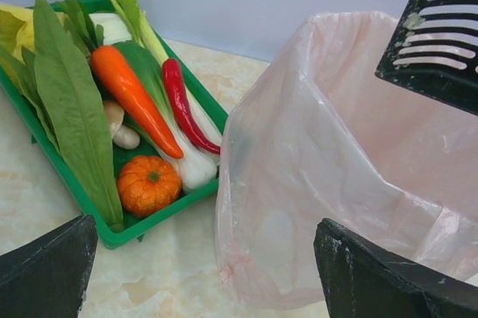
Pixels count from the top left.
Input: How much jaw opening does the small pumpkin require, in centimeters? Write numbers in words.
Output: Seven centimetres.
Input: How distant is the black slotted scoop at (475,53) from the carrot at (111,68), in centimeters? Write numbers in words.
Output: Thirty-seven centimetres.
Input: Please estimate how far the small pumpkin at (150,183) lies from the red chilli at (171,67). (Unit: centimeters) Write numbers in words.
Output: Seventeen centimetres.
